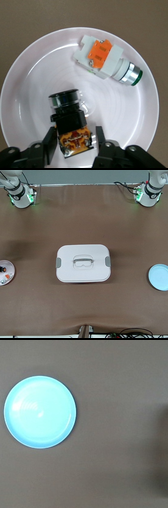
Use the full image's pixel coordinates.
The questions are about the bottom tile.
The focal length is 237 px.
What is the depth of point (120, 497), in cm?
64.5
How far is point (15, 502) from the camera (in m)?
0.643
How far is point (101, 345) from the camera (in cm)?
61.1
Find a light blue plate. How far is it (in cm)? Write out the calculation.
Pixel: (40, 412)
Endpoints: (3, 412), (76, 412)
Span in pixels = 76 - 3 = 73 px
Real span ≈ 18.7 cm
Depth = focal length * real span / span in pixels = 237 * 18.7 / 73 = 60.7 cm
